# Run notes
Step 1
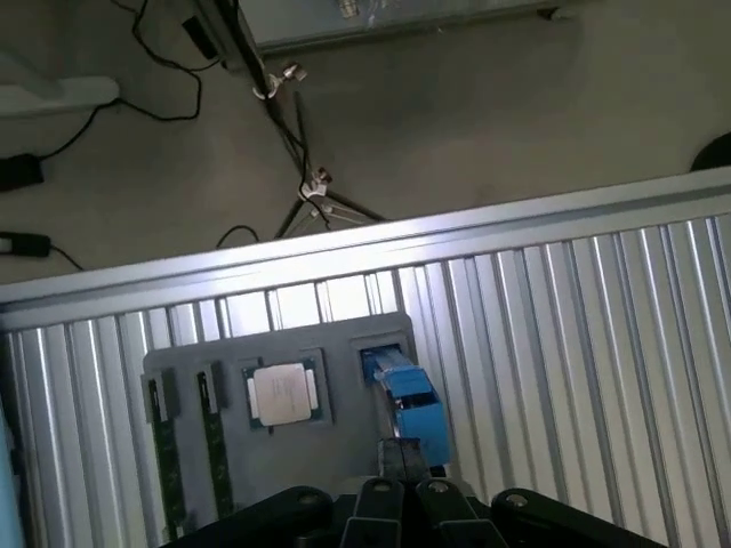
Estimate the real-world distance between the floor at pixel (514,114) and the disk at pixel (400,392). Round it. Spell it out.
One hundred nineteen centimetres
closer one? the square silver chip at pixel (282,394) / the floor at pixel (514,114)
The square silver chip
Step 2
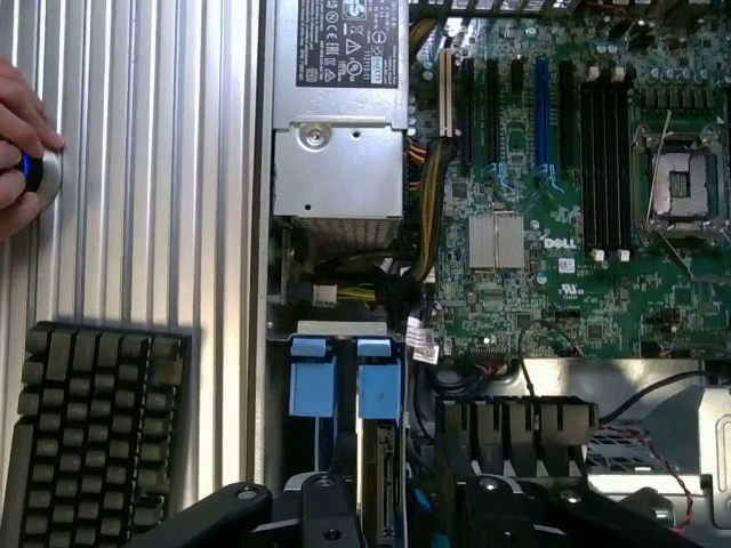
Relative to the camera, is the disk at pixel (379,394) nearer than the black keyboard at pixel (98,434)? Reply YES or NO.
YES
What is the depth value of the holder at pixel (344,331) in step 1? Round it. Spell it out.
Thirty-four centimetres
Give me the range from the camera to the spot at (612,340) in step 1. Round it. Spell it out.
Thirty-six centimetres
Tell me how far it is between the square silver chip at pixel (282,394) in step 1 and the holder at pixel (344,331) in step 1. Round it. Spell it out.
Six centimetres
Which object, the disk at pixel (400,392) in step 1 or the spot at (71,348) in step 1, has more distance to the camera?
The spot at (71,348) in step 1
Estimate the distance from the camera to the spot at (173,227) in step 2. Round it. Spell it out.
Thirty-nine centimetres
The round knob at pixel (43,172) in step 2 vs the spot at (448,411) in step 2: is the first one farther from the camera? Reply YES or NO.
YES
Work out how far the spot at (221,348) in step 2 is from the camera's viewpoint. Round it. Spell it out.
Thirty-eight centimetres
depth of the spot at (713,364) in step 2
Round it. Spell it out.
Thirty-seven centimetres
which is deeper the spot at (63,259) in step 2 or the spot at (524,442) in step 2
The spot at (63,259) in step 2
